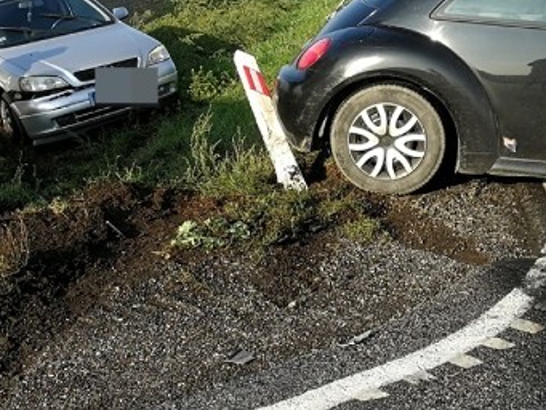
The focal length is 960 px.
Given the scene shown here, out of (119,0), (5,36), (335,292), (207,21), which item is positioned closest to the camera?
(335,292)

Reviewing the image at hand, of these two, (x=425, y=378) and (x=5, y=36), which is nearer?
(x=425, y=378)

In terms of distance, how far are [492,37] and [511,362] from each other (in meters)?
2.40

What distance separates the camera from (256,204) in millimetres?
5605

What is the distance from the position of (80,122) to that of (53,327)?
6147 mm

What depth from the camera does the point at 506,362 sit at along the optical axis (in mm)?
4080

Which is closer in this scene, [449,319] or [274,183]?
[449,319]

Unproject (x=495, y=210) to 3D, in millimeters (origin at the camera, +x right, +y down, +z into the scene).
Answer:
(1384, 36, 5877)

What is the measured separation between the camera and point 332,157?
6.61 m

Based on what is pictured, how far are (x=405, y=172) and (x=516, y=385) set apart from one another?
2339 millimetres

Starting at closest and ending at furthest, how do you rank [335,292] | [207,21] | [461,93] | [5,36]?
1. [335,292]
2. [461,93]
3. [5,36]
4. [207,21]

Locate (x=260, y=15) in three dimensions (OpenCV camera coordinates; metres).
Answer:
(-0.21, -3.12, 15.60)

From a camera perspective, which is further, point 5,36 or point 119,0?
point 119,0

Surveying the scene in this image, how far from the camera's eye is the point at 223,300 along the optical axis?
15.1 feet

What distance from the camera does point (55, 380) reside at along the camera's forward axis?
3.98m

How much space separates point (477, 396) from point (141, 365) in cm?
139

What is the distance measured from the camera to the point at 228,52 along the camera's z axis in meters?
13.4

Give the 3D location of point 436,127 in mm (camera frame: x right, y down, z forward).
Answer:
(1023, -485, 5910)

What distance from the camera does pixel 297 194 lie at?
18.9ft

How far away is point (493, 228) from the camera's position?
5595 mm

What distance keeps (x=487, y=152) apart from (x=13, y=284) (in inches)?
116

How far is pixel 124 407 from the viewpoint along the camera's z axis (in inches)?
150

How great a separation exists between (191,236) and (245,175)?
3.15ft
